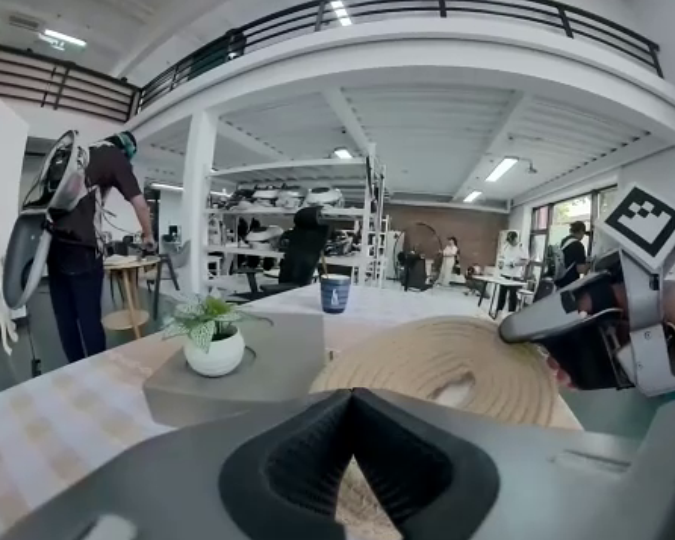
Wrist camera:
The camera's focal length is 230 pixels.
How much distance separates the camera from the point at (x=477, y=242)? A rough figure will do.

4.9 meters

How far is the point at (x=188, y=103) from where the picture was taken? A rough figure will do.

2.2 meters

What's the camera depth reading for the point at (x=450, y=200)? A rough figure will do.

5.0 meters

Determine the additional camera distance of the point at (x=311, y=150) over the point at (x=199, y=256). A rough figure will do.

1.6 meters

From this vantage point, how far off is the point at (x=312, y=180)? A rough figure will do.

2.6 meters

